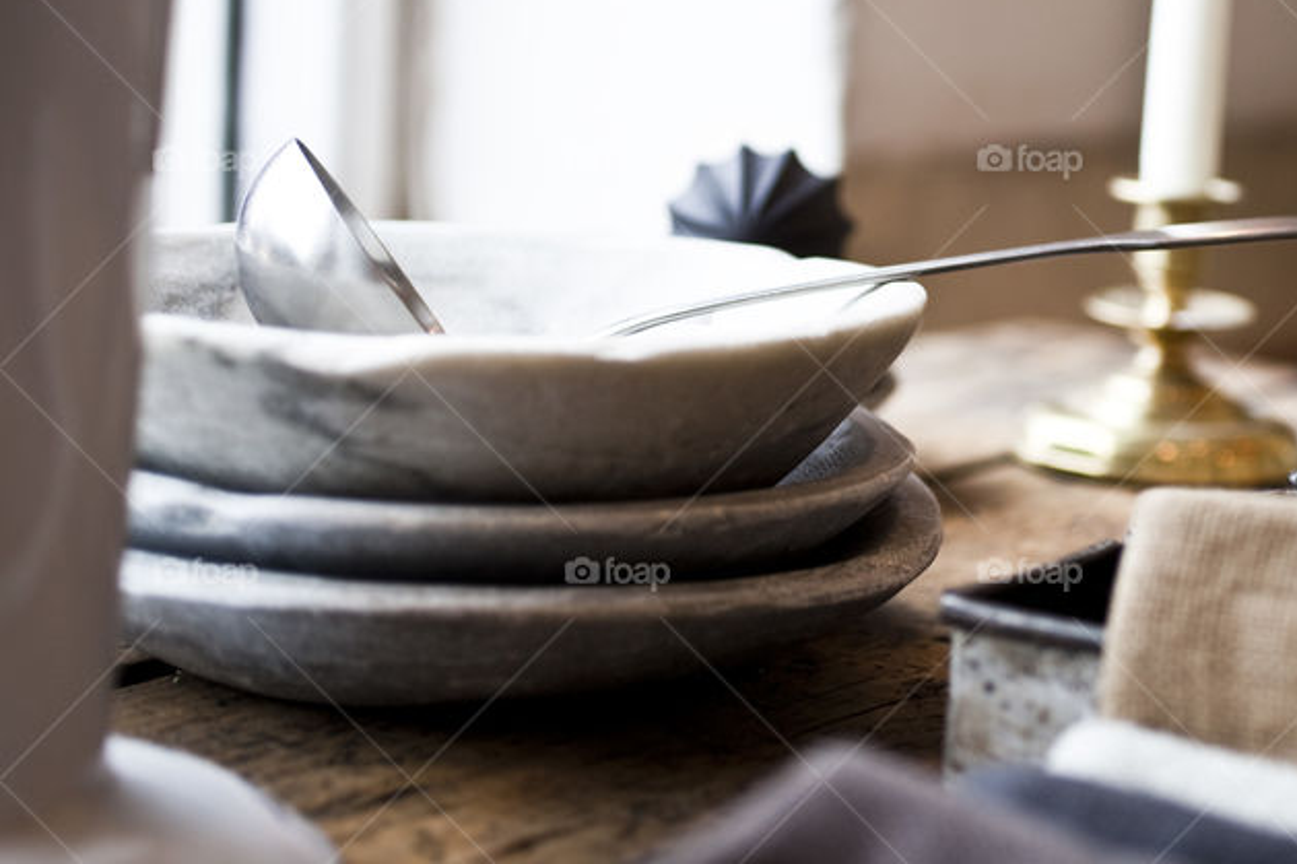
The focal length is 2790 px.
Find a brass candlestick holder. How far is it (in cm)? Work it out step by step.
Pixel: (1161, 376)
Opposite edges: (1157, 483), (1170, 198)
Span in pixels = sqrt((1170 - 1157)**2 + (483 - 198)**2) = 285 px
Actual span ~ 9.4 cm
Depth = focal length * actual span / span in pixels = 2790 * 9.4 / 285 = 92.0 cm
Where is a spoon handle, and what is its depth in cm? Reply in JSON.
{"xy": [1019, 254], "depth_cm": 71.7}
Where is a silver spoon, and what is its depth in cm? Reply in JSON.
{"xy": [368, 281], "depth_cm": 65.3}
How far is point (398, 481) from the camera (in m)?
0.593
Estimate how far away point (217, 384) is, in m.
0.582
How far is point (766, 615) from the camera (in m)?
0.606
